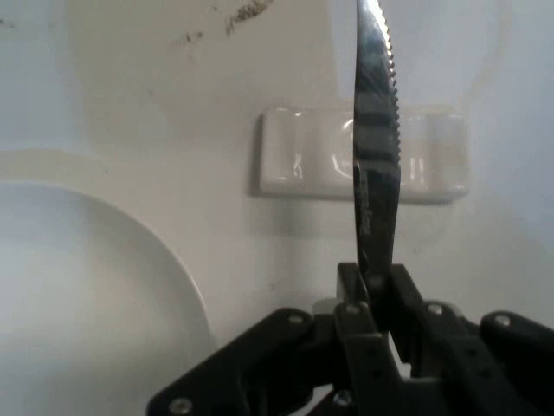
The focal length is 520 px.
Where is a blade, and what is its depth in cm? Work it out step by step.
Pixel: (376, 108)
Edges: (354, 146), (398, 145)
Apparent size = √((398 - 354)² + (146 - 145)²) = 44 px
Physical size ≈ 1.4 cm
Distance = focal length · physical size / apparent size = 520 · 1.4 / 44 = 16.5 cm
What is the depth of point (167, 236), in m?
0.26
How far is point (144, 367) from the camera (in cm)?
25.1
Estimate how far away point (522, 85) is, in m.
0.28
